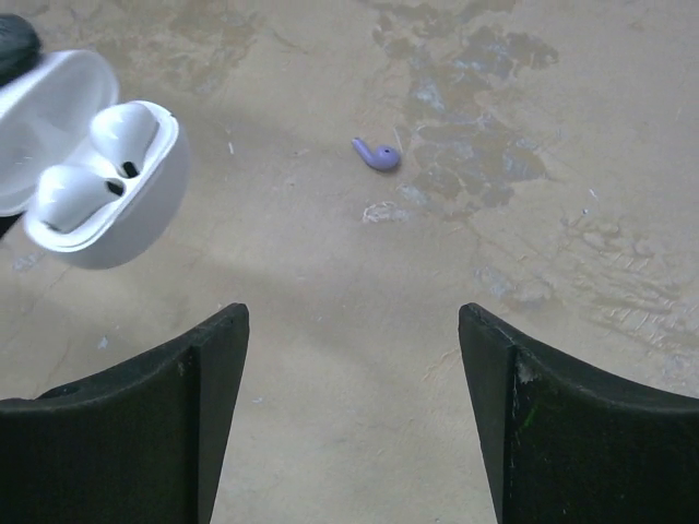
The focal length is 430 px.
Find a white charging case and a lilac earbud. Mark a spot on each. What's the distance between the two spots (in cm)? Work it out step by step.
White charging case: pixel (49, 106), depth ≈ 10.2 cm
Lilac earbud: pixel (384, 158), depth ≈ 26.8 cm
Offset in the image plane ≈ 9.6 cm
Depth offset = 26.8 - 10.2 = 16.6 cm
Distance = √(offset in the image plane² + depth offset²) = √(9.6² + 16.6²) = 19.2 cm
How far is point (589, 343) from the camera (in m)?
0.237
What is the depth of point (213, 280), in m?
0.271
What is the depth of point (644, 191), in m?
0.255
